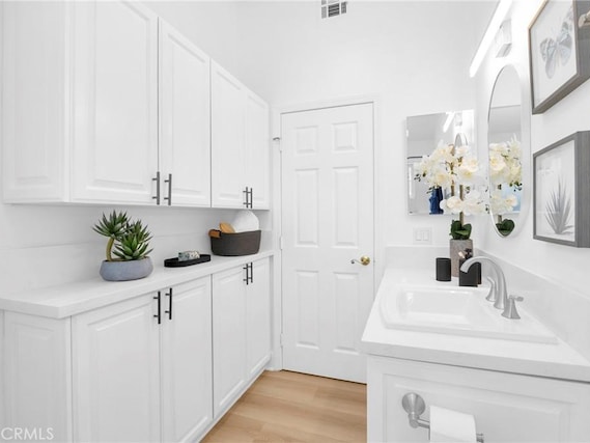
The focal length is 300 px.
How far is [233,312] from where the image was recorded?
203 centimetres

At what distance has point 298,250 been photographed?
2528mm

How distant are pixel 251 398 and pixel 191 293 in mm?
1033

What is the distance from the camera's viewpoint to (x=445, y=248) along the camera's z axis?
209 cm

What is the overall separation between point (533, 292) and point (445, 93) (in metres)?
1.62

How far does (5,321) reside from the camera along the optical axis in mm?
1212

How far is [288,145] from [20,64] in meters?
1.67

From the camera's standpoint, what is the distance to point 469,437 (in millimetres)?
706

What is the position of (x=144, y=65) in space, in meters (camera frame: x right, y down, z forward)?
(-0.70, -0.73, 1.45)

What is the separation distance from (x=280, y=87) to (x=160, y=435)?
2522mm

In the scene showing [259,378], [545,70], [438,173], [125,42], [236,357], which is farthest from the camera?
[259,378]

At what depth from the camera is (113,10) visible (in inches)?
50.8

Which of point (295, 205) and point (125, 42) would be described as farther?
point (295, 205)

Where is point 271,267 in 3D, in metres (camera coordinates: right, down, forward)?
(-0.20, 0.39, 2.58)

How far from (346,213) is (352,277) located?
1.66 ft

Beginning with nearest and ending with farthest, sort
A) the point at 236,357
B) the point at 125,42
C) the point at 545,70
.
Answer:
the point at 545,70
the point at 125,42
the point at 236,357

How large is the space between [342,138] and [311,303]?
135cm

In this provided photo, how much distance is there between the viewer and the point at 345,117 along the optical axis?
7.87 feet

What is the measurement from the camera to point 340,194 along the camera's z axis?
2405 millimetres

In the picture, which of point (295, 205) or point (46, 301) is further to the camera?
point (295, 205)

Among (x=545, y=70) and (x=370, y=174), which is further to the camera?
(x=370, y=174)

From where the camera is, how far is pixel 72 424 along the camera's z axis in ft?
3.59

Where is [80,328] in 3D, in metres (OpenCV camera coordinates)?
(-0.76, 0.38, 1.11)
